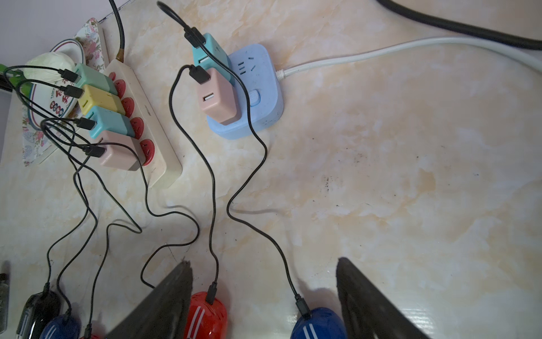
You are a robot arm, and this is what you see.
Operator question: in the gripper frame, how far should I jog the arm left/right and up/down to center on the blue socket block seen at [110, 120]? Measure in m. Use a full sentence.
The in-plane displacement from the gripper axis to the blue socket block seen at [110, 120] amounts to 0.210 m left and 0.021 m up.
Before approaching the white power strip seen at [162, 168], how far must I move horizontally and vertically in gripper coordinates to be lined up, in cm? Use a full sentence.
To line the gripper up with the white power strip seen at [162, 168] in its own frame, it should move 14.2 cm left and 3.6 cm down.
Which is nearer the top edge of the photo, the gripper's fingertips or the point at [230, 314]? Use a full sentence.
The gripper's fingertips are closer to the top edge than the point at [230, 314].
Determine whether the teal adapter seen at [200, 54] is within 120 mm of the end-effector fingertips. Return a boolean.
false
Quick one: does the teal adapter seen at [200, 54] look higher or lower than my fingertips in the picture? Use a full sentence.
The teal adapter seen at [200, 54] is higher in the picture.
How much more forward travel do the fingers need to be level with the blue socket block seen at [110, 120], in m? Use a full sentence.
Only counting the approach direction, the blue socket block seen at [110, 120] is forward of the fingertip plane by 0.189 m.
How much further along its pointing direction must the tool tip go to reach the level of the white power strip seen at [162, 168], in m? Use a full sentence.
Measured along the approach axis, the fingertips are short of the white power strip seen at [162, 168] by 0.168 m.
